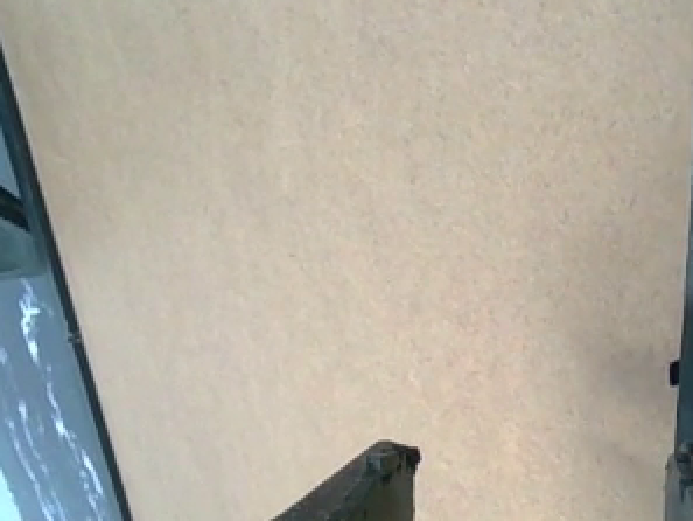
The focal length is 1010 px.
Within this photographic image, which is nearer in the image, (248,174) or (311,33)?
(311,33)

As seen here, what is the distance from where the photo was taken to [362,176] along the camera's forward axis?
20.9cm

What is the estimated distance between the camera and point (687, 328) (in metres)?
0.142

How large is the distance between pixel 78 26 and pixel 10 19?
0.060 metres

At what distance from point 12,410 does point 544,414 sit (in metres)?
0.564

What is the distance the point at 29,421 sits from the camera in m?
0.654

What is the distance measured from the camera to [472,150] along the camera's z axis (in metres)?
0.174

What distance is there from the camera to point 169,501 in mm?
417

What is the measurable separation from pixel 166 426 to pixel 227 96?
0.564 feet

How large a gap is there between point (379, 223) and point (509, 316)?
4.0 cm

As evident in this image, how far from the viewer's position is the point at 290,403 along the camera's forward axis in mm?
283

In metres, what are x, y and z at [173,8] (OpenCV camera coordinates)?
(-0.038, -0.059, 0.259)

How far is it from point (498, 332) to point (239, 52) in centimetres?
9.3

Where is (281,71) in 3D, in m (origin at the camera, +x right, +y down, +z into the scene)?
(-0.012, -0.039, 0.224)

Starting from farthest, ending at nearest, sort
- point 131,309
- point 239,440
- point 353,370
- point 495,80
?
point 131,309
point 239,440
point 353,370
point 495,80

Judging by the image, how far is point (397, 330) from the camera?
0.718ft

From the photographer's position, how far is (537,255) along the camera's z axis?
0.552 feet

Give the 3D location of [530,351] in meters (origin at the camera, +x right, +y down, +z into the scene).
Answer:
(0.033, 0.016, 0.179)

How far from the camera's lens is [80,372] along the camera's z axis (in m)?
0.460

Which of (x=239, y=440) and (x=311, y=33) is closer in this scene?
(x=311, y=33)

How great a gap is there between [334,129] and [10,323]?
42.5 cm

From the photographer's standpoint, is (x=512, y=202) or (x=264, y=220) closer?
(x=512, y=202)

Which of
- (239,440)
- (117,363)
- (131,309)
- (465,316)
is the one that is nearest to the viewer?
(465,316)
